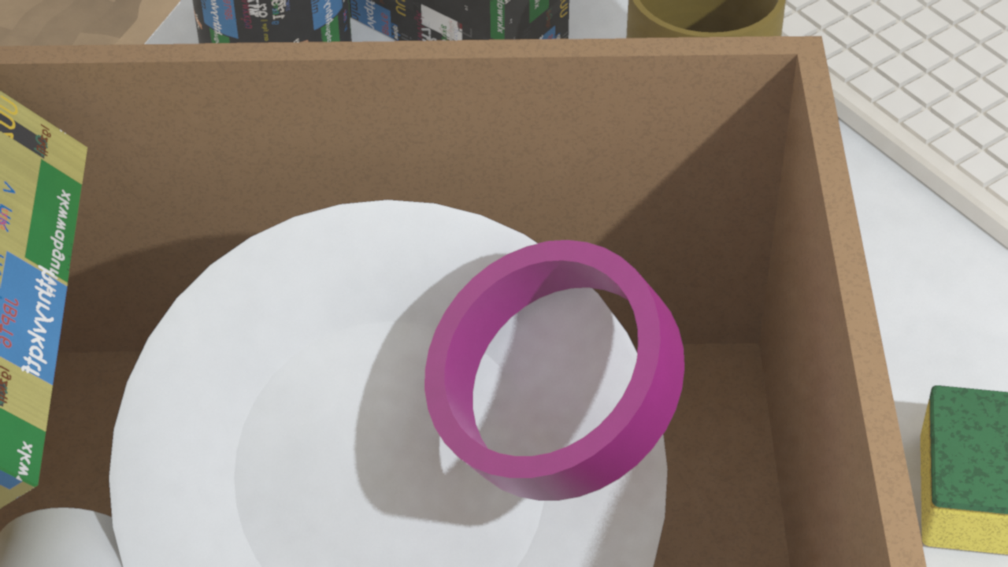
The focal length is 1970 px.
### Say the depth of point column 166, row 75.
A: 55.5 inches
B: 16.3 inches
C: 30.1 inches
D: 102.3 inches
C: 30.1 inches

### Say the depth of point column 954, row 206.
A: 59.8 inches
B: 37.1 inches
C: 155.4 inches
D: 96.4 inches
B: 37.1 inches

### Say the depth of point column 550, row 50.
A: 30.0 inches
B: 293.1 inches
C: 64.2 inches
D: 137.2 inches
A: 30.0 inches

